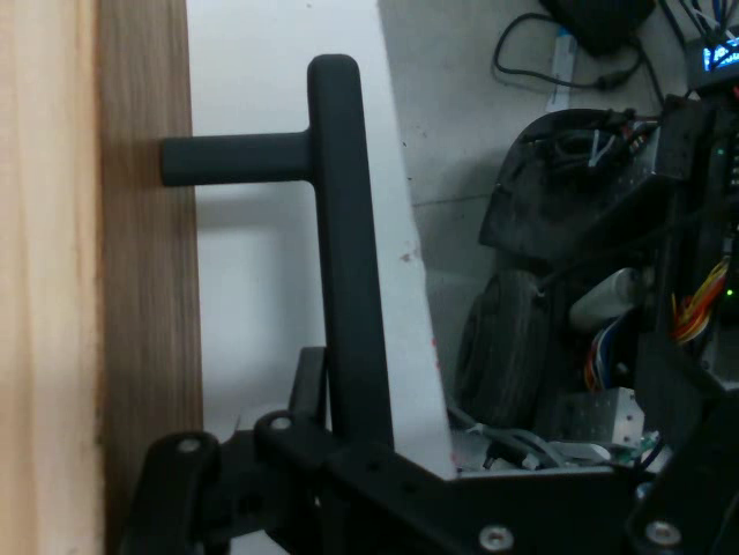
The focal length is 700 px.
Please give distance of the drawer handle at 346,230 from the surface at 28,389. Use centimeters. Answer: Estimated: 8.9 centimeters.
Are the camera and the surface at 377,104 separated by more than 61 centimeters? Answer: nope
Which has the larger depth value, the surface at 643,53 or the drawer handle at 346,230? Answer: My answer is the surface at 643,53.
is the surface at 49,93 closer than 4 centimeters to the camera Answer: nope
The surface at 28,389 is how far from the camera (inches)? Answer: Roughly 4.1 inches.
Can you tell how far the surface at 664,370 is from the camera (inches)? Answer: The depth is 6.4 inches.
